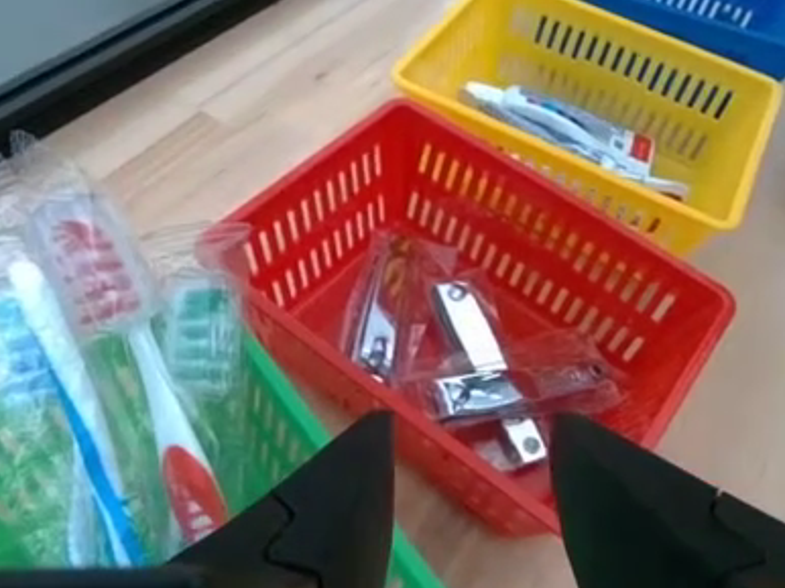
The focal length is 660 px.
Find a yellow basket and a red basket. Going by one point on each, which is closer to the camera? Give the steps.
Yellow basket: at (521, 37), depth ≈ 34.8 cm
Red basket: at (584, 277), depth ≈ 25.8 cm
Compare the depths: 25.8 < 34.8
Closer to the camera: red basket
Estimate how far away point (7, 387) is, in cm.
16.3
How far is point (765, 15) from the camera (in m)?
0.399
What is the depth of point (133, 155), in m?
0.309
